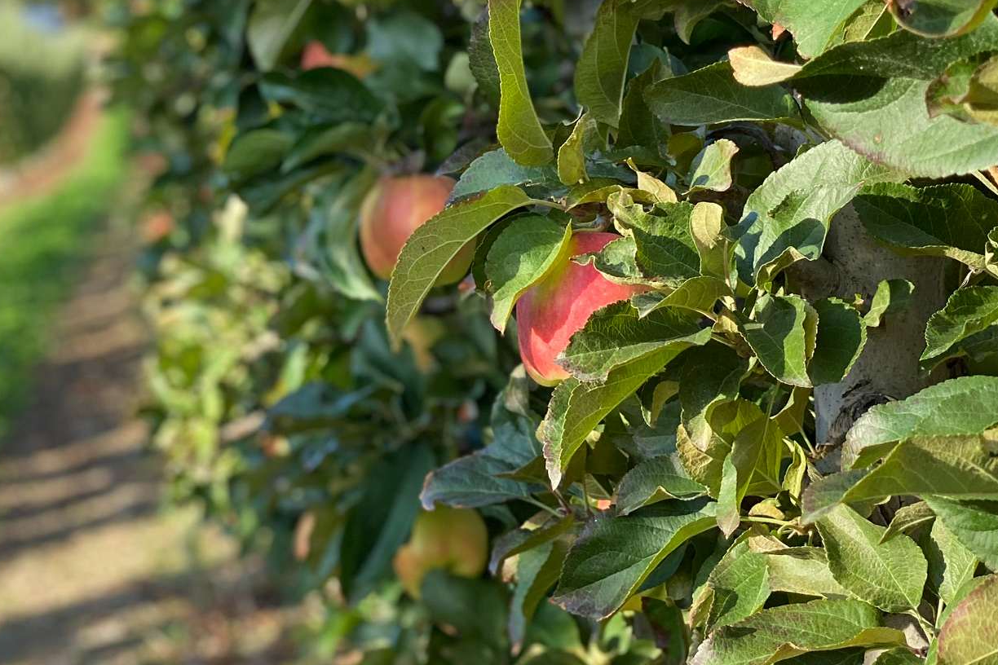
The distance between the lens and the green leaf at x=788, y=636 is 91 cm.
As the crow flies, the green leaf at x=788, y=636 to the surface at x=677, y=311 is 14 cm.
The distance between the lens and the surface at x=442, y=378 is 155 cm.
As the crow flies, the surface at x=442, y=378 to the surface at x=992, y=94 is 84 cm.
